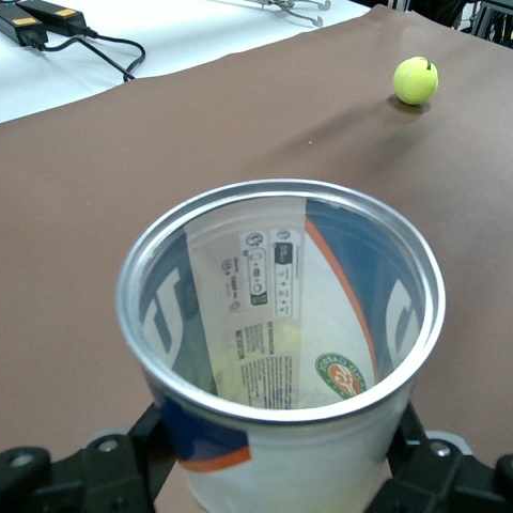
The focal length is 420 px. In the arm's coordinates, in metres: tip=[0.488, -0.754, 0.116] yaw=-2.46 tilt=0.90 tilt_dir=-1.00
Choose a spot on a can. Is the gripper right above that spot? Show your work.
Can: at (281, 301)
Spot straight below the gripper: (271, 504)
Offset right in the picture ≈ -0.006 m, ignoring height (the point only appears right of the landing spot because of the viewpoint)
Offset up in the picture ≈ 0.023 m
Picture right, in the arm's axes = (cos(yaw), sin(yaw)) = (cos(-2.46), sin(-2.46)) = (-0.777, -0.630)
Picture up, in the arm's axes = (-sin(yaw), cos(yaw)) = (0.630, -0.777)
Move = offset right × picture right + offset up × picture up = -0.006 × (-0.777, -0.630) + 0.023 × (0.630, -0.777) = (0.019, -0.014) m
Goal = tip + move = (0.488, -0.754) + (0.019, -0.014) = (0.507, -0.768) m
Distance to move = √(0.019² + (-0.014)²) = 0.024 m
Lined up (within 0.02 m)? 0.024 ≥ 0.02, so no
